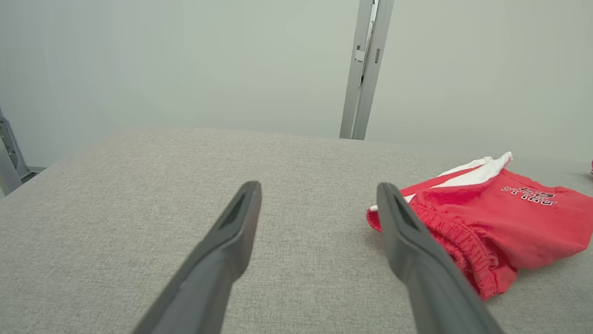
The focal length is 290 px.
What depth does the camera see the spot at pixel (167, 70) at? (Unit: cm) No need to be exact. 79 centimeters
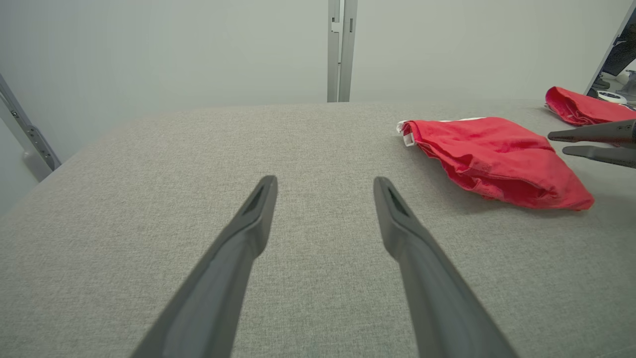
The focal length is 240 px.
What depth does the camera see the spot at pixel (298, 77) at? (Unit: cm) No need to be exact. 78 centimeters
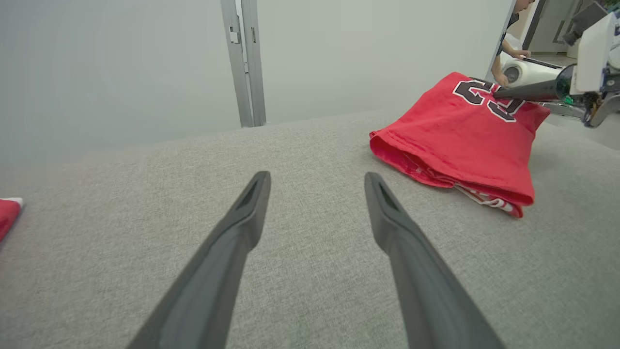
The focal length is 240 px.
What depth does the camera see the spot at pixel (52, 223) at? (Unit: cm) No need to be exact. 22 centimeters
